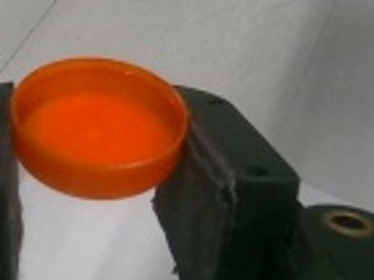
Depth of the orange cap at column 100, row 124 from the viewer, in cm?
The camera sees the orange cap at column 100, row 124 at a depth of 8.5 cm.
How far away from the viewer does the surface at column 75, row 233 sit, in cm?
In camera coordinates, the surface at column 75, row 233 has a depth of 16.3 cm.
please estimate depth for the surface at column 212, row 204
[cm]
Seen from the camera, the surface at column 212, row 204 lies at a depth of 8.5 cm.
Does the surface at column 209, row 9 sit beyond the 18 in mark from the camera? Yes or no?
No.
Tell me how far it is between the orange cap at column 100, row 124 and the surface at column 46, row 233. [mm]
The Euclidean distance from the orange cap at column 100, row 124 to the surface at column 46, row 233 measures 86 mm.
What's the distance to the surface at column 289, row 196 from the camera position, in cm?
Measured from the camera, the surface at column 289, row 196 is 8.2 cm away.
